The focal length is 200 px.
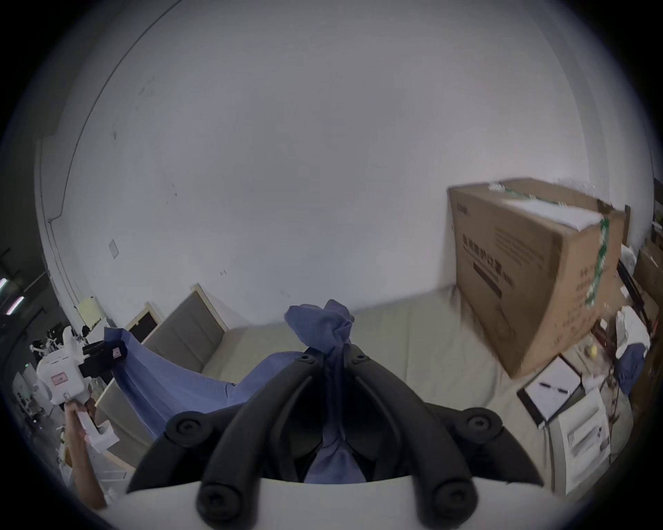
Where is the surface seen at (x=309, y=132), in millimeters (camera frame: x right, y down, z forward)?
(-90, -543, 682)

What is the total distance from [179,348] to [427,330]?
4.156 feet

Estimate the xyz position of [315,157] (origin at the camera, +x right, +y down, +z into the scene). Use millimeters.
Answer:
(-64, -446, 730)

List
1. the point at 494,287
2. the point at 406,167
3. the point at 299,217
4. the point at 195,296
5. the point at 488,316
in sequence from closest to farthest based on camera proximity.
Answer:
1. the point at 494,287
2. the point at 488,316
3. the point at 406,167
4. the point at 299,217
5. the point at 195,296

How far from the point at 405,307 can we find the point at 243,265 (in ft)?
2.857

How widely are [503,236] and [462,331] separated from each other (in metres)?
0.421

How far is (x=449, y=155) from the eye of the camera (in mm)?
643

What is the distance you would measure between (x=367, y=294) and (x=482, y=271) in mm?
564

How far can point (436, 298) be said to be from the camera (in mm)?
876

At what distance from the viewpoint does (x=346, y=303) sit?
103.3 cm

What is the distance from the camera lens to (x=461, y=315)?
0.723 m

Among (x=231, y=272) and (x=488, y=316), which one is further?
(x=231, y=272)

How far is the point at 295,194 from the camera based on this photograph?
0.812m

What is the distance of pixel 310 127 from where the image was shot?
67.1 cm

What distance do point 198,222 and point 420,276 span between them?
122.4cm

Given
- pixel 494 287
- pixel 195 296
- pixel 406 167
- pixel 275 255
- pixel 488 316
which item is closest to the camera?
pixel 494 287

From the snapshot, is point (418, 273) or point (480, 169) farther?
point (418, 273)

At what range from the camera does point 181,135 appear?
0.694 meters

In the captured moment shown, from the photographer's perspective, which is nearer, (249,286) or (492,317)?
(492,317)

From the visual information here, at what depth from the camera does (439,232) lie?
810 mm

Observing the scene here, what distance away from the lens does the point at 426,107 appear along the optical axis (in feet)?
1.845

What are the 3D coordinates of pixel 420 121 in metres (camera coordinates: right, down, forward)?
(0.357, -0.581, 0.599)

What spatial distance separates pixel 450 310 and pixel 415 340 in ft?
0.751
